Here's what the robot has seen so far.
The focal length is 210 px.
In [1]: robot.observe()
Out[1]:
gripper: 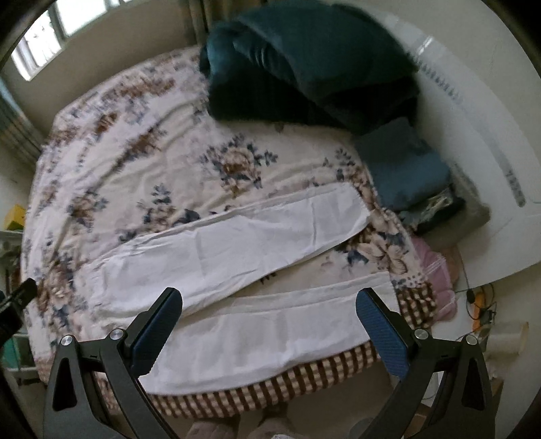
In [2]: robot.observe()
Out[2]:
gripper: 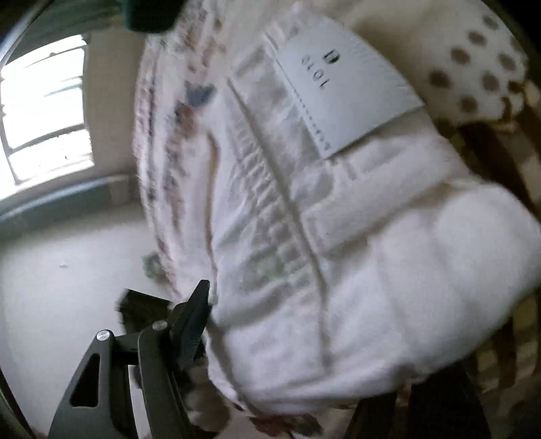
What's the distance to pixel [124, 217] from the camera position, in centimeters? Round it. about 213 centimetres
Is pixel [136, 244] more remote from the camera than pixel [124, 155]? yes
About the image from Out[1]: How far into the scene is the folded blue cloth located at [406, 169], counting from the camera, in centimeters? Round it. about 50 centimetres
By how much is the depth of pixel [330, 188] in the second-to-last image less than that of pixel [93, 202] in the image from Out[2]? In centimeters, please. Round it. 110 centimetres
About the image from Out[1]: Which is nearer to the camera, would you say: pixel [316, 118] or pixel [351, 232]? pixel [351, 232]
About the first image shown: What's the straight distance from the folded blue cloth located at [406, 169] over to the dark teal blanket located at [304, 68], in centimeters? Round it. about 40 centimetres
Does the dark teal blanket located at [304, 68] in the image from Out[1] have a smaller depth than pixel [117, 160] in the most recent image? yes
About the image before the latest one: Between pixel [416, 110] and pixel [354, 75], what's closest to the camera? pixel [354, 75]
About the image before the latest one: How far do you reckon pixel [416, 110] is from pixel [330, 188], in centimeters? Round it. about 51 centimetres
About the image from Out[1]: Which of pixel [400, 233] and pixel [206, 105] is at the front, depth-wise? pixel [400, 233]
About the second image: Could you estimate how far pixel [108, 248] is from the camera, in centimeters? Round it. about 183 centimetres
